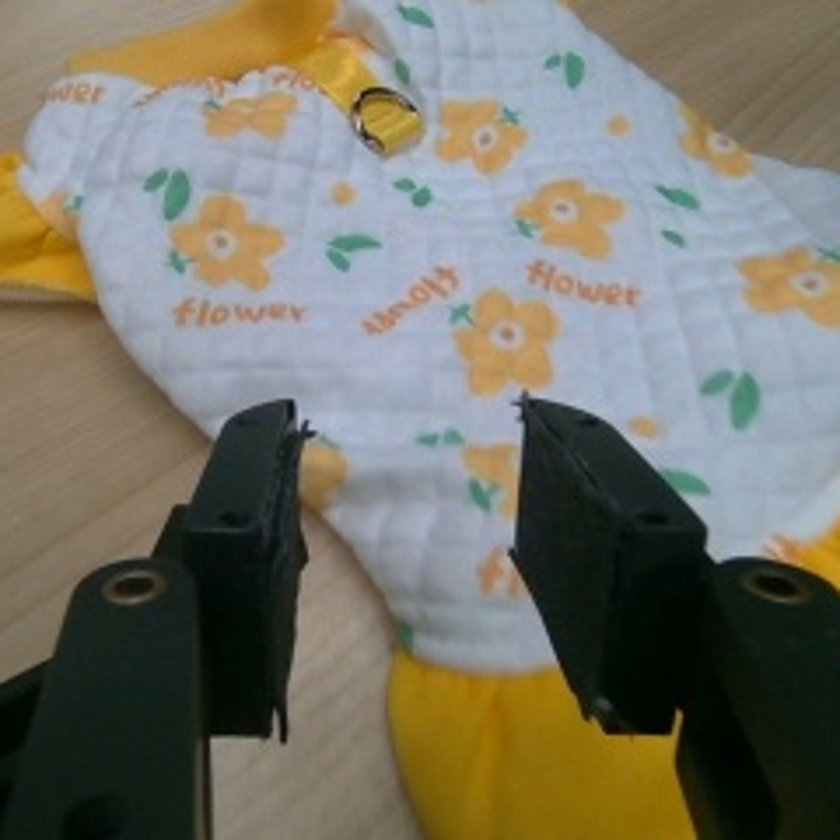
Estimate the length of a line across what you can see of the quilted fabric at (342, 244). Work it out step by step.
True span ≈ 24.1 cm
Edges: (61, 81), (826, 526)
Apparent span = √((826 - 61)² + (526 - 81)²) = 885 px
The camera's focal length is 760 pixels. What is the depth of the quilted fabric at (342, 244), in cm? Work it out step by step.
Depth = focal length · true span / apparent span = 760 · 24.1 / 885 = 20.7 cm
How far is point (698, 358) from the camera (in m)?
0.188
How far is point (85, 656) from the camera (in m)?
0.061
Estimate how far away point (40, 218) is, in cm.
21.3
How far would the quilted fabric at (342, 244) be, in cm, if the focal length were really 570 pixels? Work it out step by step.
Depth = focal length · true span / apparent span = 570 · 24.1 / 885 = 15.5 cm
